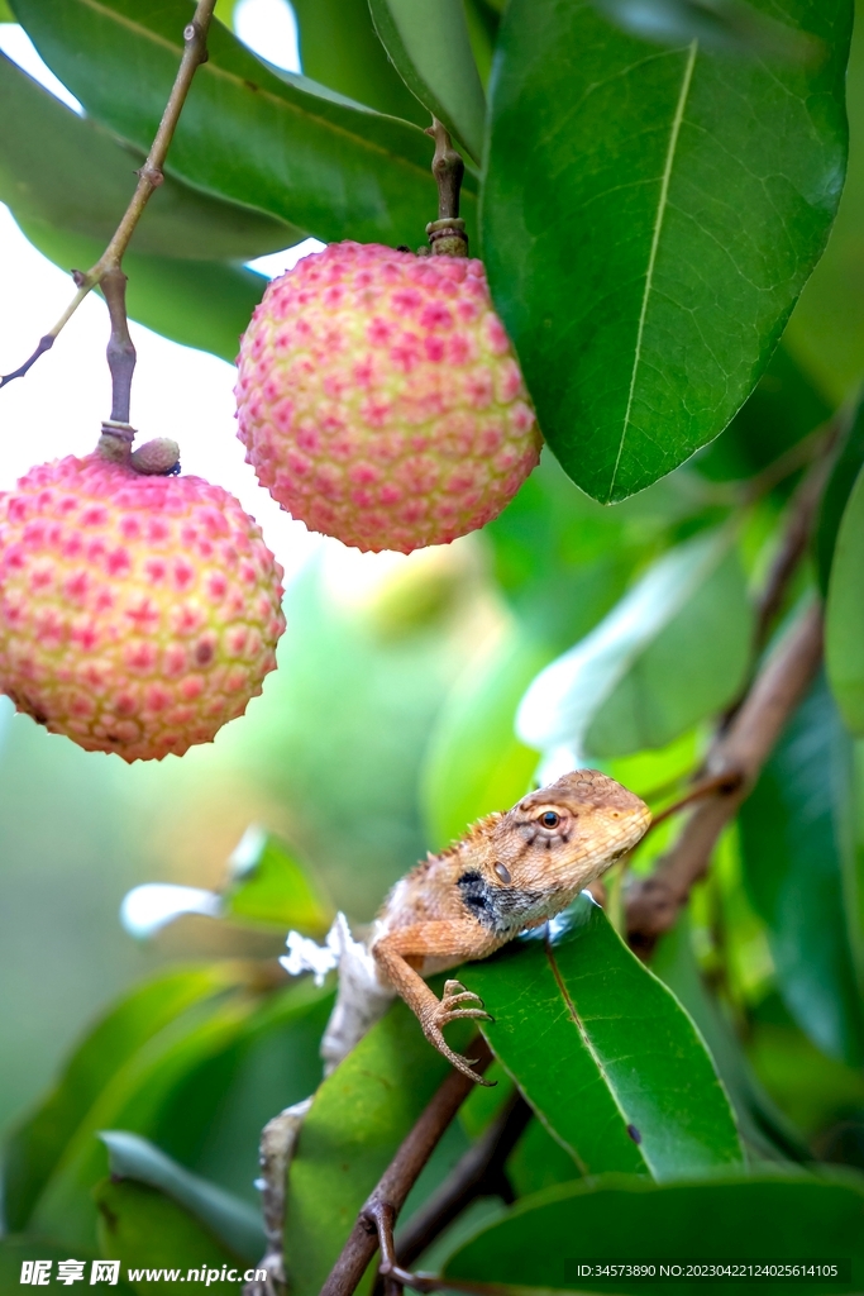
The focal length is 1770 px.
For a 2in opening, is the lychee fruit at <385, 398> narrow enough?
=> yes
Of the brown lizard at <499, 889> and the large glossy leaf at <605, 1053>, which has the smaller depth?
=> the large glossy leaf
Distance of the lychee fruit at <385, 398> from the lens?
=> 7.1in
